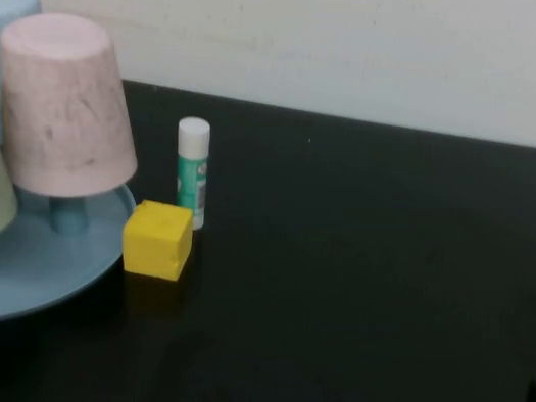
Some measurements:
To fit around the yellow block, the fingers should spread 4cm.
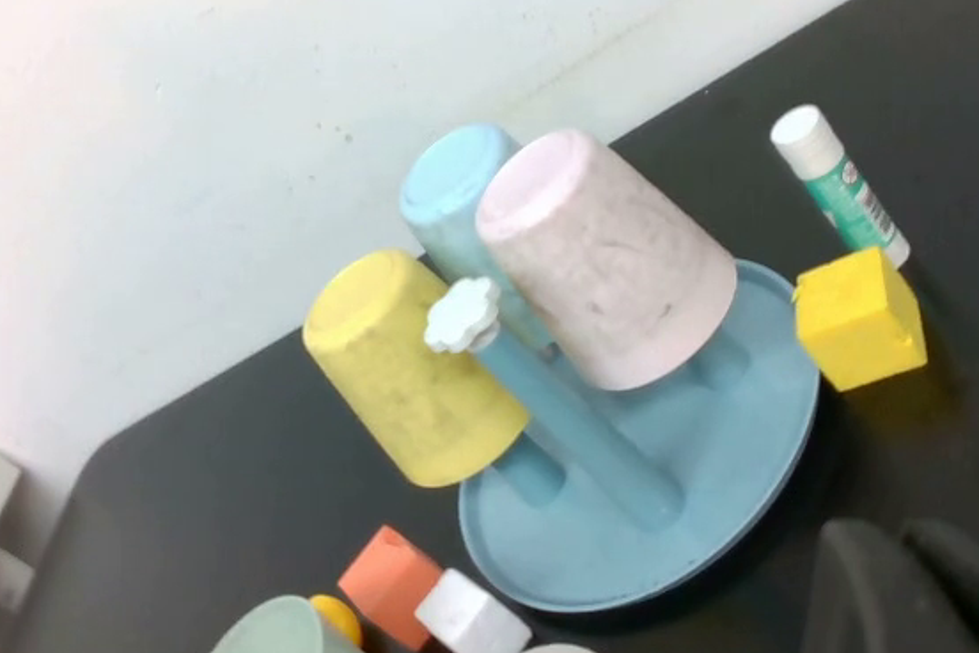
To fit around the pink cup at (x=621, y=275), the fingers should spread 6cm.
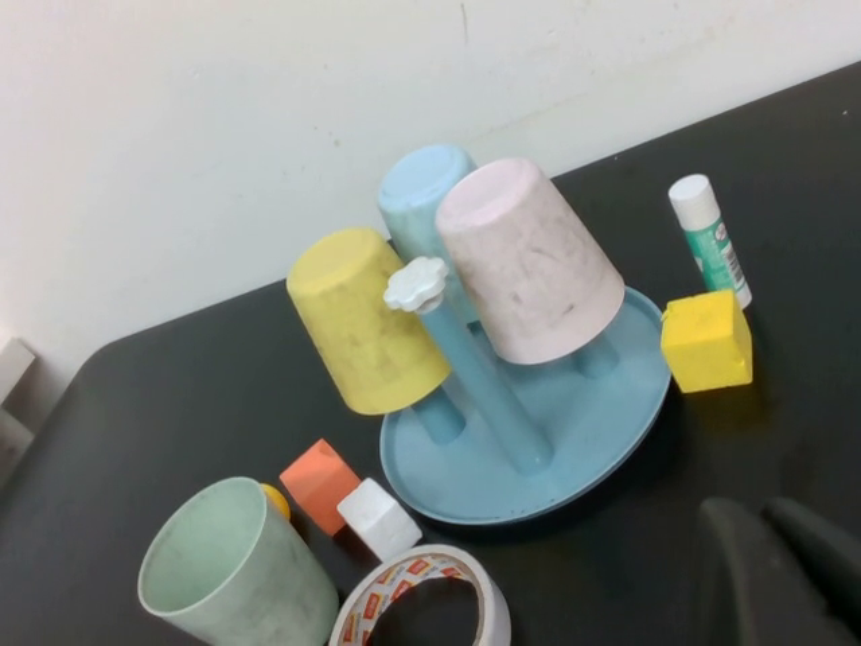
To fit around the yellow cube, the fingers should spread 4cm.
